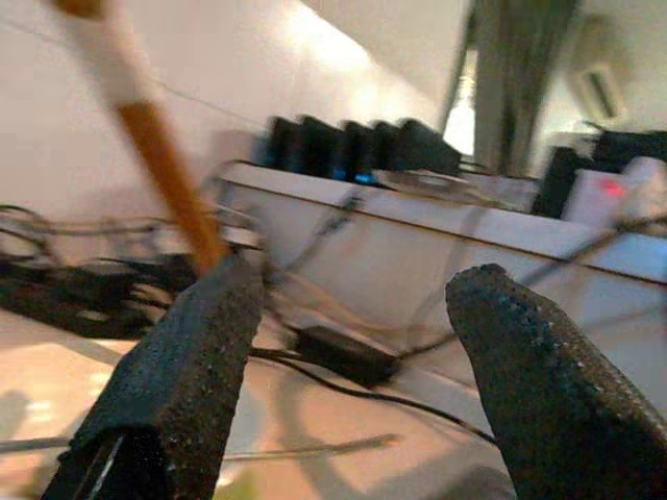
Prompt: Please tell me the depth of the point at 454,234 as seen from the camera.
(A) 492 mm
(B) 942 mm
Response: (A)

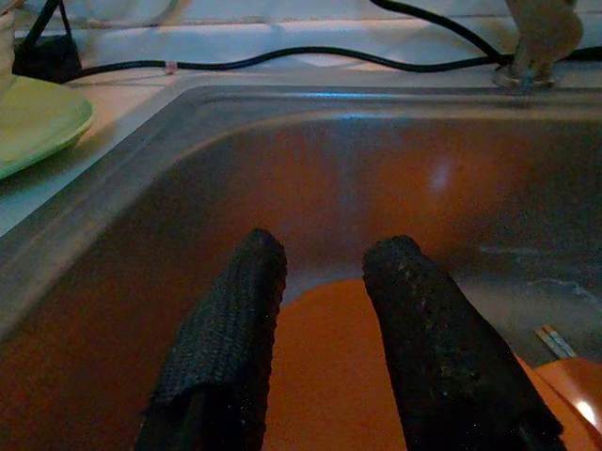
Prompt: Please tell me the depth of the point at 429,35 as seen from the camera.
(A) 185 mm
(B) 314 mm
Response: (B)

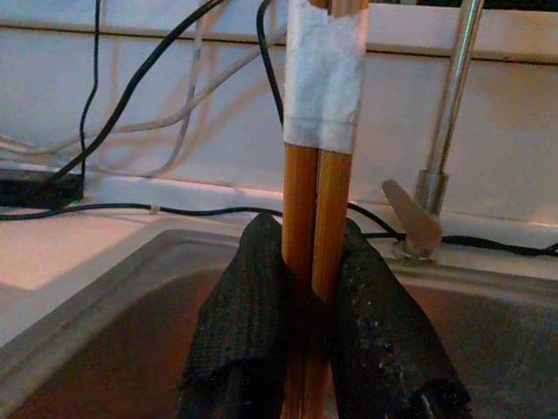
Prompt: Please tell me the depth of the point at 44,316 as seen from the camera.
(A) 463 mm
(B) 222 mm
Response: (B)

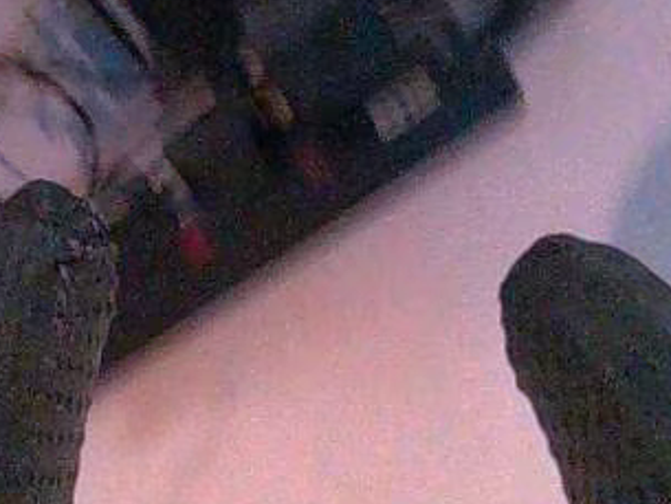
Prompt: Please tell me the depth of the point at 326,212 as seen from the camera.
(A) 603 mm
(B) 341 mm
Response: (B)

